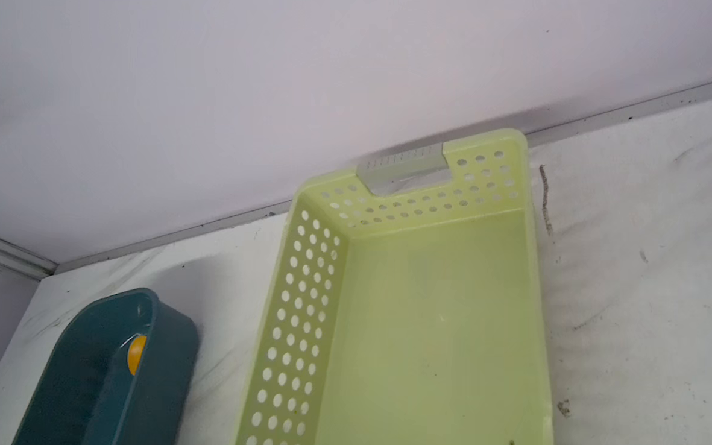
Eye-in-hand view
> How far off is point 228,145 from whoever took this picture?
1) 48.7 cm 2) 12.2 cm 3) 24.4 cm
1
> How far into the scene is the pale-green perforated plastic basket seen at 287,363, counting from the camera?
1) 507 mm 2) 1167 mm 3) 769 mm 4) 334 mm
4
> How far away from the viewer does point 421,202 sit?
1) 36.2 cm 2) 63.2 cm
1
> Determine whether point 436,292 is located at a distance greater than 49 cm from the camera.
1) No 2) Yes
1
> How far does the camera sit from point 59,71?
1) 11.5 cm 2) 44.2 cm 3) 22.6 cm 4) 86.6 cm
2
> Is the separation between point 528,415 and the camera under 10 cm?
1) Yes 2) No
2
